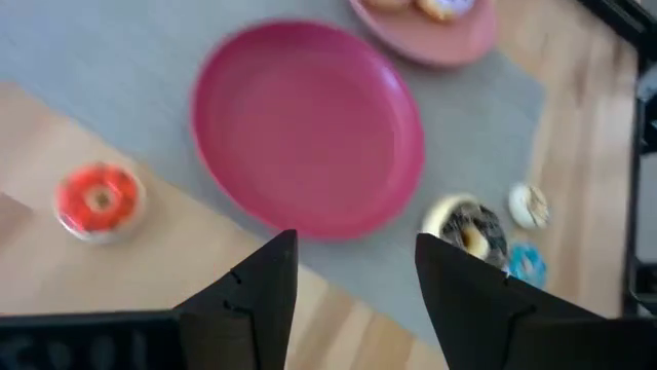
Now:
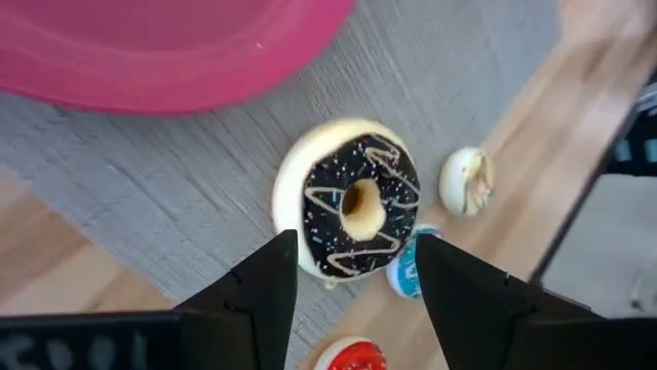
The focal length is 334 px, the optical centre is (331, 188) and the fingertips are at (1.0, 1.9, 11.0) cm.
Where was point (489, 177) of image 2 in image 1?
[541, 198]
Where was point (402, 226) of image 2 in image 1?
[501, 247]
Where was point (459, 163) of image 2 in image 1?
[516, 197]
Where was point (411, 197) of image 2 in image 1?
[498, 229]
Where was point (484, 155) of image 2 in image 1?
[530, 187]
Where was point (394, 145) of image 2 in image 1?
[474, 203]
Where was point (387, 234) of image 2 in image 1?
[494, 253]
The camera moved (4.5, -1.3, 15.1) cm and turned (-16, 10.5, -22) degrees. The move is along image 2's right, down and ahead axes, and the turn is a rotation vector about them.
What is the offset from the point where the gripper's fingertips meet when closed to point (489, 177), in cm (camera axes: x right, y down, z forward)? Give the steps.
Same point in image 1: (541, 198)
Lens distortion: small, but the parallax is too slight for a reliable depth
Depth by eye ~ 23.9 cm
Right of the camera = (x - centre x) * depth / focal length = (489 - 331) * 23.9 / 334 = 11.3 cm
Down from the camera = (y - centre y) * depth / focal length = (177 - 188) * 23.9 / 334 = -0.8 cm
Offset = (right, down, depth) - fingertips = (11.3, -0.8, 23.9) - (1.0, 1.9, 11.0) = (10.3, -2.7, 12.9) cm
If I closed now, would that point be between the fingertips? no
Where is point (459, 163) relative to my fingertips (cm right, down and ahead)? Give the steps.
Same point in image 1: (516, 197)
Lens distortion: small, but the parallax is too slight for a reliable depth
Depth by eye ~ 21.9 cm
Right of the camera = (x - centre x) * depth / focal length = (459 - 331) * 21.9 / 334 = 8.4 cm
Down from the camera = (y - centre y) * depth / focal length = (163 - 188) * 21.9 / 334 = -1.6 cm
Offset = (right, down, depth) - fingertips = (8.4, -1.6, 21.9) - (1.0, 1.9, 11.0) = (7.4, -3.5, 10.9) cm
If I closed now, would that point be between the fingertips? no
